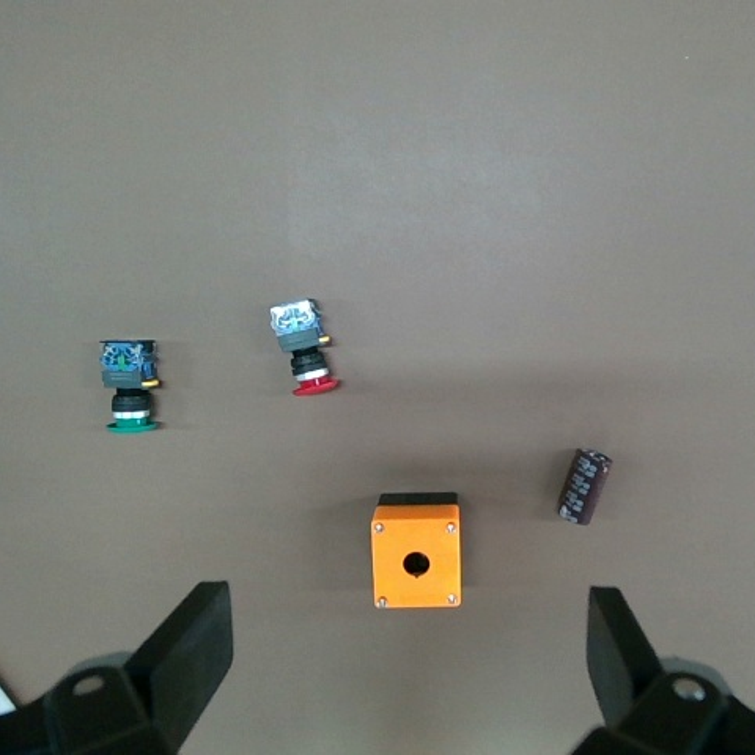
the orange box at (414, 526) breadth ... 7.1 centimeters
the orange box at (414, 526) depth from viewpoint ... 49.7 centimeters
